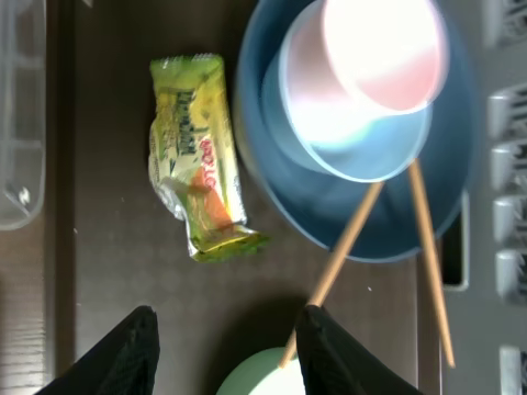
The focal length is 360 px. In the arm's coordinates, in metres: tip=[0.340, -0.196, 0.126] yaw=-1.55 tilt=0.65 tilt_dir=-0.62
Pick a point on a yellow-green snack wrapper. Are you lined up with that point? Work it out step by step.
Yellow-green snack wrapper: at (198, 159)
Going straight down, the gripper lands at: (131, 263)
Error right in the picture ~ 0.035 m
Error up in the picture ~ 0.063 m
Picture right, in the arm's axes = (cos(yaw), sin(yaw)) = (cos(-1.55), sin(-1.55)) = (0.021, -1.000)
Picture up, in the arm's axes = (-sin(yaw), cos(yaw)) = (1.000, 0.021)
Move = error right * picture right + error up * picture up = 0.035 * (0.021, -1.000) + 0.063 * (1.000, 0.021) = (0.064, -0.034) m
New position = tip + move = (0.340, -0.196) + (0.064, -0.034) = (0.404, -0.230) m
Distance to move = sqrt(0.064**2 + (-0.034)**2) = 0.072 m
Lined up (within 0.02 m)? 0.072 >= 0.02, so no
